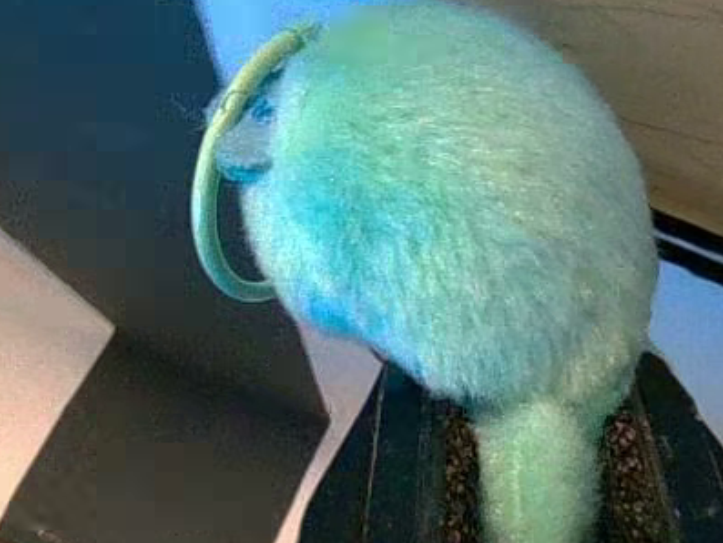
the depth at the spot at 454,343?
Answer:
0.071 metres
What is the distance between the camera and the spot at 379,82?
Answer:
0.076 metres
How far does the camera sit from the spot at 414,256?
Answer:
0.071 metres
